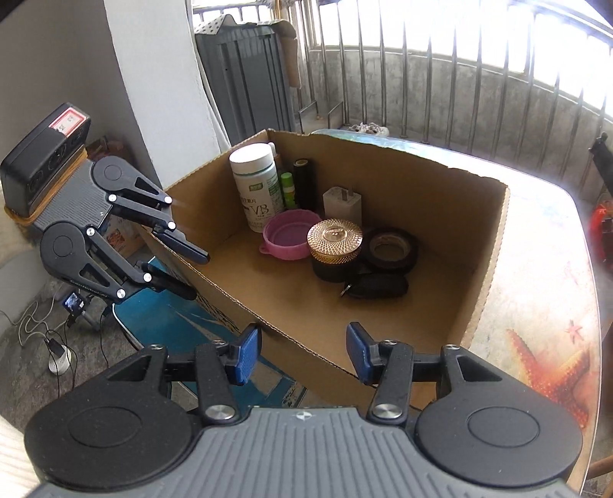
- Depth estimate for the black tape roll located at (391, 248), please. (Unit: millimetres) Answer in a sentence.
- The black tape roll located at (391, 248) is at a depth of 378mm.
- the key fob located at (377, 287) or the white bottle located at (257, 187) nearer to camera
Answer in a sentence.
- In this photo, of the key fob located at (377, 287) and the white bottle located at (257, 187), the one closer to the camera is the key fob.
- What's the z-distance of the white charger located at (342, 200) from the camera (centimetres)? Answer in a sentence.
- The camera is separated from the white charger located at (342, 200) by 39.4cm.
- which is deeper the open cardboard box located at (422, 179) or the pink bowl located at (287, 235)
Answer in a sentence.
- Comparing how far the open cardboard box located at (422, 179) and the pink bowl located at (287, 235) are from the camera, the farther is the pink bowl.
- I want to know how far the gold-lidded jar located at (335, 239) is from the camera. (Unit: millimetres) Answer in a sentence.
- From the lens, the gold-lidded jar located at (335, 239) is about 356mm away.
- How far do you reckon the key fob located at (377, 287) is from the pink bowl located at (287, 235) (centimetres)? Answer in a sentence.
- The Euclidean distance from the key fob located at (377, 287) to the pink bowl located at (287, 235) measures 16.4cm.
